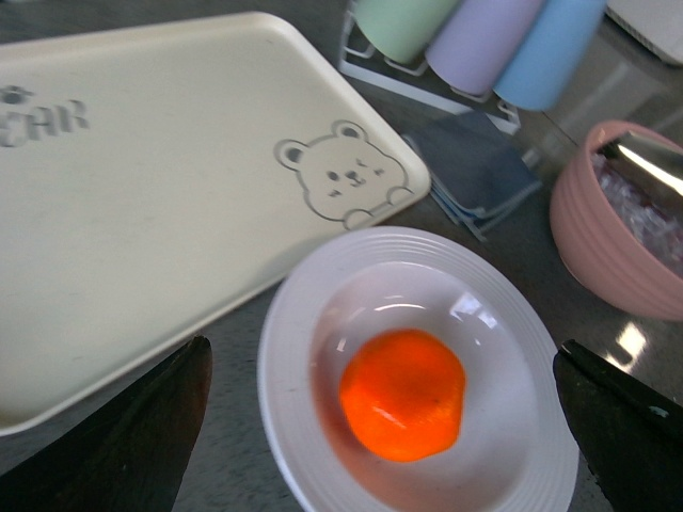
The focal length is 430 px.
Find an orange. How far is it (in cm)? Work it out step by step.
Position in the image: (401, 386)
Endpoints: (383, 333), (426, 455)
Size in pixels = sqrt((426 - 383)^2 + (455 - 333)^2) = 129 px
True size ≈ 7.1 cm
Distance from the camera = focal length * true size / size in pixels = 430 * 7.1 / 129 = 23.7 cm
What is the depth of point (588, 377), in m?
0.088
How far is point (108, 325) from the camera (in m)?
0.247
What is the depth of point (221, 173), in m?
0.332
